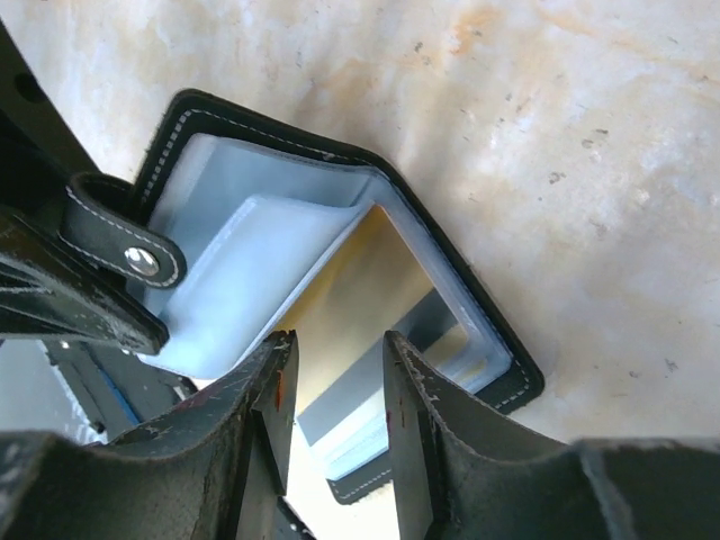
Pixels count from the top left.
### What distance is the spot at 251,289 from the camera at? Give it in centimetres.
14.9 centimeters

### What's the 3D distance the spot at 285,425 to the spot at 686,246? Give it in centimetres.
10.7 centimeters

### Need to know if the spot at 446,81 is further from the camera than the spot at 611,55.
Yes

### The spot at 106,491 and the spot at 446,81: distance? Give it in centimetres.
14.1 centimeters

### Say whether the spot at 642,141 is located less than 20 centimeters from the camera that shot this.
Yes

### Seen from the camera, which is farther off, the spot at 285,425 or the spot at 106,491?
The spot at 285,425

